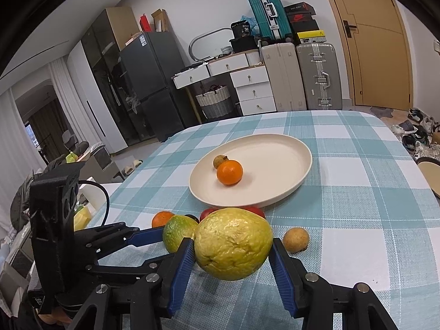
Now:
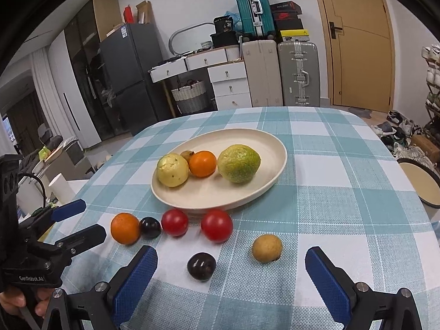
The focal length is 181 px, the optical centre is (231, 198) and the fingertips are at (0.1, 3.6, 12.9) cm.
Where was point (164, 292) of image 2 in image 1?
[202, 281]
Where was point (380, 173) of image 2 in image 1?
[397, 172]
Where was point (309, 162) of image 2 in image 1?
[333, 164]
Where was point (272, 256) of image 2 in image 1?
[300, 247]
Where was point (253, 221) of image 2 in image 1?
[283, 217]
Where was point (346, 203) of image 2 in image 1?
[365, 201]
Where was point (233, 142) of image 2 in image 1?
[262, 146]
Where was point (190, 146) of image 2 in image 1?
[222, 151]
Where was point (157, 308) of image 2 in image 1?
[196, 295]
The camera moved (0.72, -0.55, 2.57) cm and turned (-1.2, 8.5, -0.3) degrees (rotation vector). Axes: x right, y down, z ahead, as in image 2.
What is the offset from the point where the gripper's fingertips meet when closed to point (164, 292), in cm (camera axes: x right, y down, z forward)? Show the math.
In image 1: (202, 281)
Lens distortion: too large to triangulate
Depth ≈ 14.6 cm
Right of the camera ≈ -6.4 cm
Down from the camera ≈ 8.9 cm
Offset = (right, down, depth) - fingertips = (-6.4, 8.9, 14.6) - (0.1, 3.6, 12.9) = (-6.5, 5.3, 1.7) cm
Would closing now pinch that exact spot? no
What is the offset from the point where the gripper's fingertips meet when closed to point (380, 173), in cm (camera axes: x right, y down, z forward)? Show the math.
In image 1: (397, 172)
Lens distortion: too large to triangulate
Depth ≈ 20.1 cm
Right of the camera ≈ 22.3 cm
Down from the camera ≈ -3.8 cm
Offset = (right, down, depth) - fingertips = (22.3, -3.8, 20.1) - (0.1, 3.6, 12.9) = (22.2, -7.4, 7.2) cm
Would closing now pinch that exact spot? no
